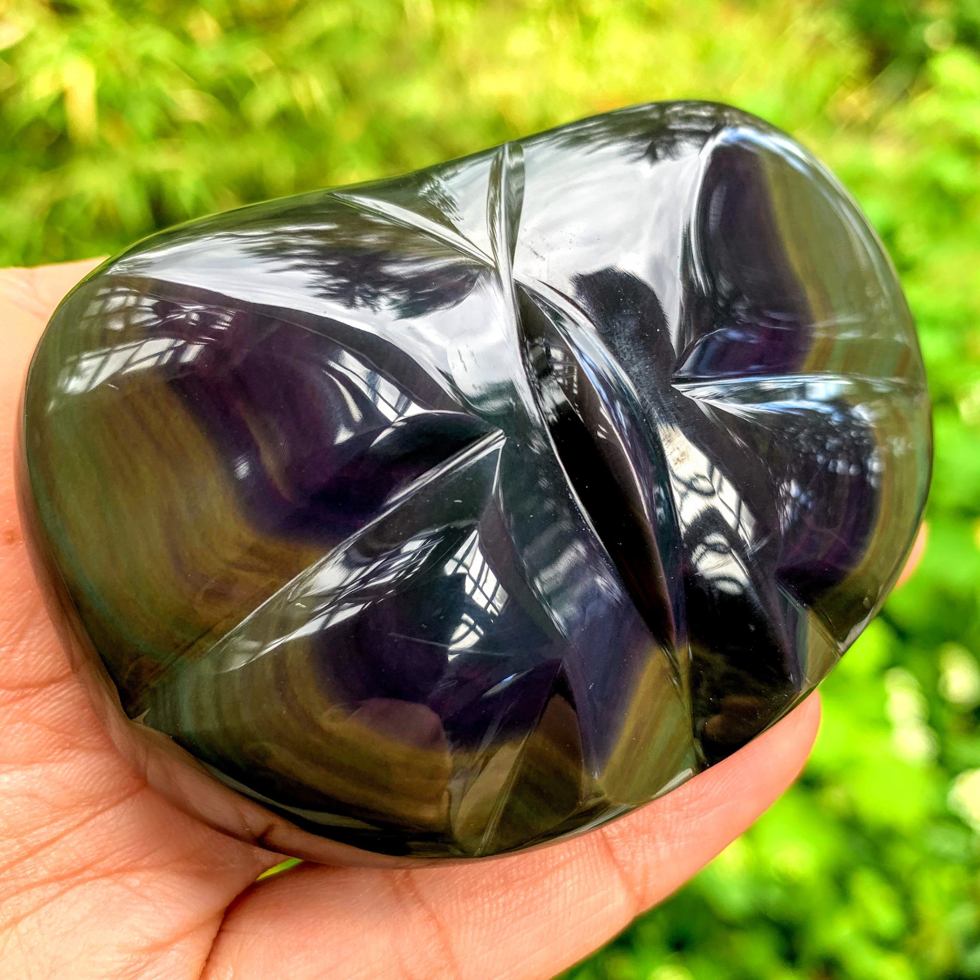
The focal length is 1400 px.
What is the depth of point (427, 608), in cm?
13.8
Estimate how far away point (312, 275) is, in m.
0.144
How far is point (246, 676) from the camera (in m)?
0.139
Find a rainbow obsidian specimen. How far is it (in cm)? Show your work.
Location: (482, 479)
Edges: (64, 610), (914, 342)
Apparent size = √((914 - 64)² + (610 - 342)²) = 891 px
Actual size ≈ 9.2 cm
Distance from the camera = focal length · actual size / apparent size = 1400 · 9.2 / 891 = 14.5 cm
